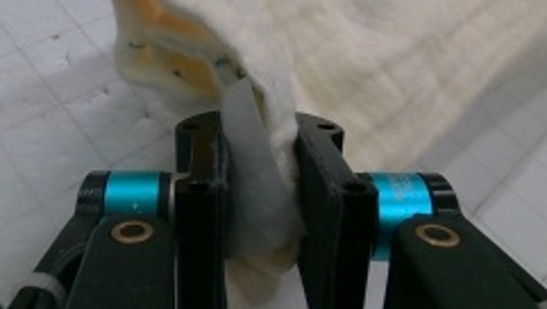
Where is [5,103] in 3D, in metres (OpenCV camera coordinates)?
(-0.073, -0.014, 0.126)

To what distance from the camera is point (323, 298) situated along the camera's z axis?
82 millimetres

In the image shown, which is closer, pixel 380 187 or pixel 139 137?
pixel 380 187

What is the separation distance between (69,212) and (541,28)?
18.2 centimetres

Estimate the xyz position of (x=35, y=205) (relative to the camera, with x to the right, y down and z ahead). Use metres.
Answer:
(-0.058, 0.013, 0.114)

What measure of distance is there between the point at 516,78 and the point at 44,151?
17.3cm

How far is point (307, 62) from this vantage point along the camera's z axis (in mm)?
130

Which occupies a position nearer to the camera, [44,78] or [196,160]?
[196,160]

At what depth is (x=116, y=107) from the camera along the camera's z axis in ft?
0.444

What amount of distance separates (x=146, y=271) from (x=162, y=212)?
1.9 cm

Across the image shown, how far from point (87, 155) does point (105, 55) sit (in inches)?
1.45

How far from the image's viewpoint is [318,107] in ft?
0.422

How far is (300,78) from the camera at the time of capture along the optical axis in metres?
0.128

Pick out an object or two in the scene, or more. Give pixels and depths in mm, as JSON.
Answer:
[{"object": "cloth", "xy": [407, 5], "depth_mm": 166}]

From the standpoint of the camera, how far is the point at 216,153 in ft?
0.281

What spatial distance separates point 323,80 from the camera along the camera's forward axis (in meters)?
0.131

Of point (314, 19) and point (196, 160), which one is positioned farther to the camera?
point (314, 19)

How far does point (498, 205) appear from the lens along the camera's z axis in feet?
0.533
